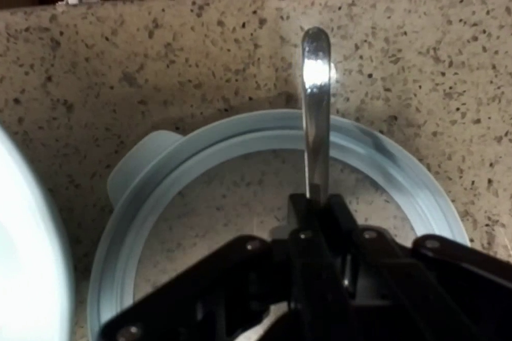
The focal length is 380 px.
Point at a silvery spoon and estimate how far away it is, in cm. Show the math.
Location: (317, 108)
Edge pixels: (303, 116), (329, 115)
Span in pixels = √((329 - 303)² + (116 - 115)²) = 26 px
Real span ≈ 1.1 cm
Depth = focal length · real span / span in pixels = 380 · 1.1 / 26 = 16.1 cm
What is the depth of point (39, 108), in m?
0.189
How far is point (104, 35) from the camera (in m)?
0.192
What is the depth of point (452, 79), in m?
0.203
